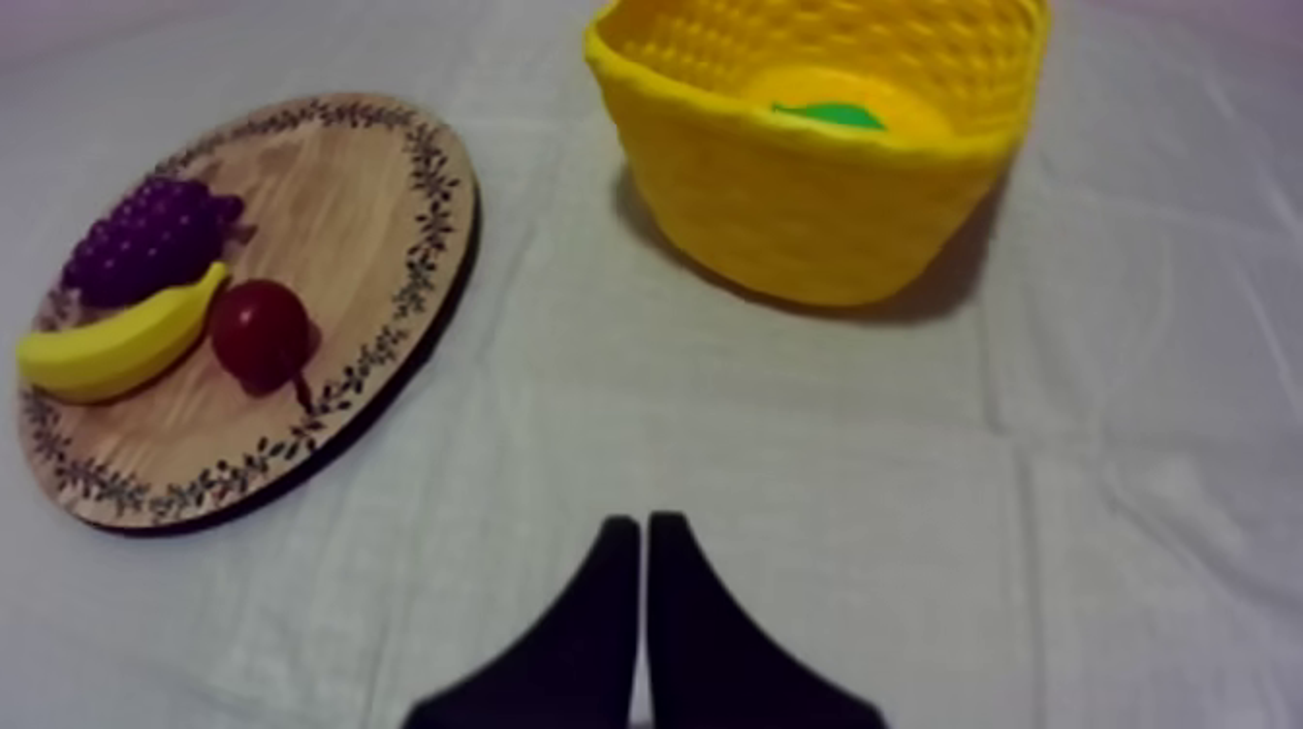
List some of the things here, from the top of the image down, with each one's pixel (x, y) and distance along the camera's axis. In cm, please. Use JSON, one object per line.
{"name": "yellow basket", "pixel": [811, 152], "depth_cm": 24.6}
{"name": "round wooden plate", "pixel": [365, 206], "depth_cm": 37.3}
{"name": "purple toy grapes", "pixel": [167, 231], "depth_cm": 33.2}
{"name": "red toy cherry", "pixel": [260, 332], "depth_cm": 29.0}
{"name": "yellow toy banana", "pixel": [99, 361], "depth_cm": 29.3}

